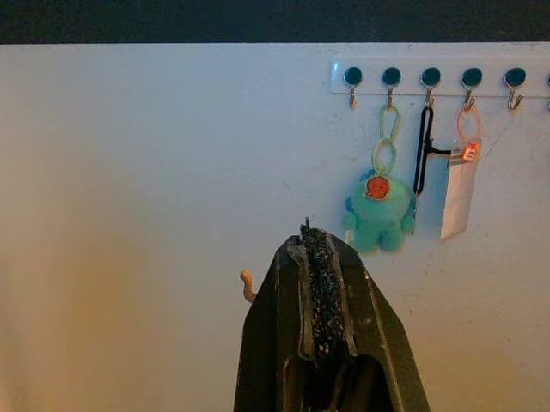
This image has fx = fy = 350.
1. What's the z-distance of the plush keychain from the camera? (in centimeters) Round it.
The plush keychain appears at a camera distance of 34 cm.
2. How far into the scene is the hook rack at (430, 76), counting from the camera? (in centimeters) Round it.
From where the picture was taken, the hook rack at (430, 76) is about 32 cm away.
